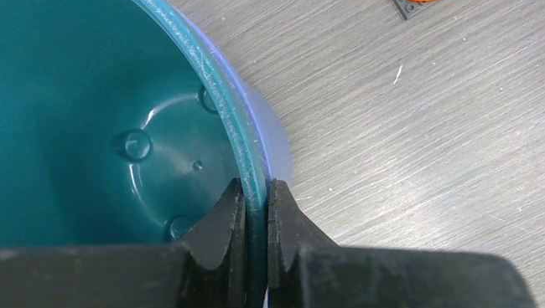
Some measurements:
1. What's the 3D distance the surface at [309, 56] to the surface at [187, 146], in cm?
24.8cm.
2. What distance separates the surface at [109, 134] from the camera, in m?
0.254m.
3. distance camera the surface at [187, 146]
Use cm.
25.7cm.
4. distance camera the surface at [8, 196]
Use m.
0.218m.
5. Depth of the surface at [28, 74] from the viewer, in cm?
21.0cm.
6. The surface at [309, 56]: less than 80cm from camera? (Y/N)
Y.
